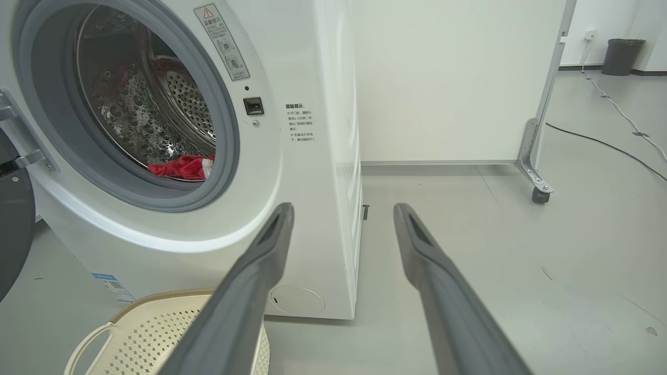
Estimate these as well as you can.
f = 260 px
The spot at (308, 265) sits 44.8 centimetres from the camera.
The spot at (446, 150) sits 90.7 centimetres from the camera.
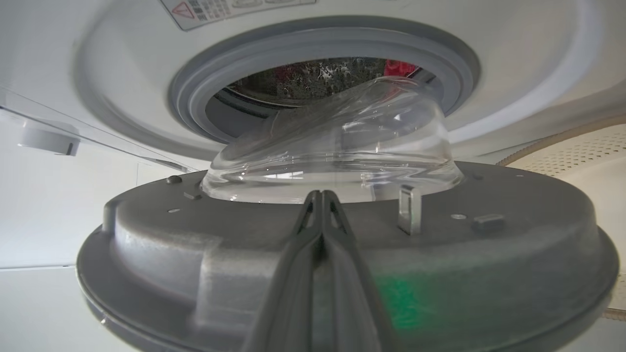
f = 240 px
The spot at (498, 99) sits 22.9 centimetres from the camera.
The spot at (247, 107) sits 33.6 centimetres from the camera.
